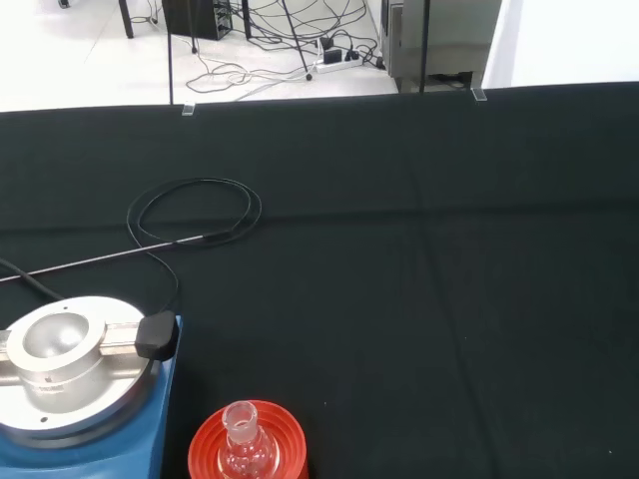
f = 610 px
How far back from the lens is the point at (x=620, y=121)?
97.7 cm

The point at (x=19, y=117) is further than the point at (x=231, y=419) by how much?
53.3 cm

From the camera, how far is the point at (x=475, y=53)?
213.2 cm

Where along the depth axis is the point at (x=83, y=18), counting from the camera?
279.7 cm

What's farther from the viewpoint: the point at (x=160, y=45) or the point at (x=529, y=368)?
the point at (x=160, y=45)

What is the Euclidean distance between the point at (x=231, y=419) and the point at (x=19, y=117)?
76.0 cm

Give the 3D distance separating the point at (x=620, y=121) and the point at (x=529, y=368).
55.4 cm

